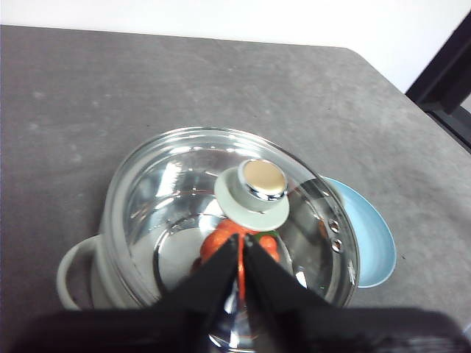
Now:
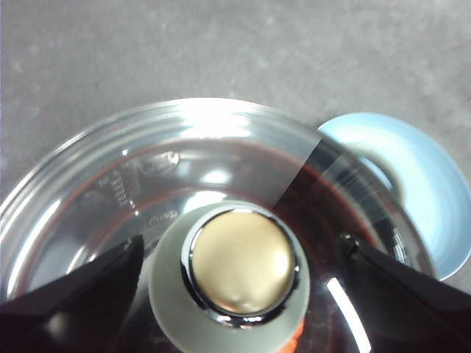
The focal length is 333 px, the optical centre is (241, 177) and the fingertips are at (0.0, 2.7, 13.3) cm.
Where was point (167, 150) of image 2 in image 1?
[210, 154]
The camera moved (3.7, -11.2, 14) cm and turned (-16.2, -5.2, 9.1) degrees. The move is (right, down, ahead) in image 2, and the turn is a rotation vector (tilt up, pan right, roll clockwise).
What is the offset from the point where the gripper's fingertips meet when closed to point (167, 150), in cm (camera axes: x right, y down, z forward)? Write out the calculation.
In image 1: (210, 154)
Lens distortion: small
Corrected for the turn = (210, 154) rotated by (16.2, 5.2, -9.1) degrees = (228, 59)
Disparity in y = 59 − 150 = -91 px
Pixels from centre = 59 − 177 = -118 px
Depth = (focal length × move down − pixels from centre × move ahead) / disparity = (333 × (-11.2) − (-118) × 14) / (-91) = (-3729.6 − (-1652)) / (-91) = -2077.6 / (-91) = 22.8 cm
Right of the camera = (x − centre x) × depth / focal length = (167 − 241) × 22.8 / 333 = -5.1 cm
Down from the camera = (y − centre y) × depth / focal length = (150 − 177) × 22.8 / 333 = -1.8 cm
Offset = (right, down, depth) − fingertips = (-5.1, -1.8, 22.8) − (0.0, 2.7, 13.3) = (-5.1, -4.5, 9.5) cm
Between the fingers? no
